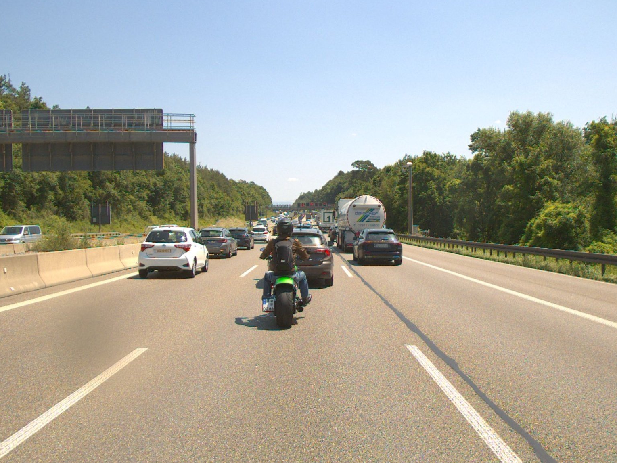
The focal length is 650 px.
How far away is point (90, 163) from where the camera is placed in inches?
1777

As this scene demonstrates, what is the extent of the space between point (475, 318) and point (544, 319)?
1179 millimetres

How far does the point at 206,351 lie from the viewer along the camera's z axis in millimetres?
8252

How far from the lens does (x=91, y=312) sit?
1194cm

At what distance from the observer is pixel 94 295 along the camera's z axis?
15.0 m

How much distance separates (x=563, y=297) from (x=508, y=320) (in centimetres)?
453

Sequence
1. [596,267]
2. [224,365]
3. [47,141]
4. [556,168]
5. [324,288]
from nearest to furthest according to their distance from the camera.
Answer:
[224,365]
[324,288]
[596,267]
[47,141]
[556,168]

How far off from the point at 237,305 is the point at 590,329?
6.57m

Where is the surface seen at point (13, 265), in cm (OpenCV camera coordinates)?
(-665, 72, 1494)

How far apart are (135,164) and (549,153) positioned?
3854 cm

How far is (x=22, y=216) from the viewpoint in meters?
78.1

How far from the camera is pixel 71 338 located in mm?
9202

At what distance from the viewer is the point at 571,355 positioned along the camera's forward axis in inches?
315

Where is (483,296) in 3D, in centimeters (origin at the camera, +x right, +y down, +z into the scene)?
(406, 143, 1504)

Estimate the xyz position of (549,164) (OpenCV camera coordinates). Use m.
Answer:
(21.43, -5.67, 57.40)

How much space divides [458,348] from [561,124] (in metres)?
58.5

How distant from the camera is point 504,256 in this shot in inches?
1269

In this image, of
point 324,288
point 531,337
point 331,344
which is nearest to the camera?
point 331,344

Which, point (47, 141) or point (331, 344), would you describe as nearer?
point (331, 344)

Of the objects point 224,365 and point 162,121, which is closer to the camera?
point 224,365

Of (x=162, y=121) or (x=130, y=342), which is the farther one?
(x=162, y=121)

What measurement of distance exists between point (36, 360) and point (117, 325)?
8.76 ft

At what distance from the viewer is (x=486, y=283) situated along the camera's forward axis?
18.5 m
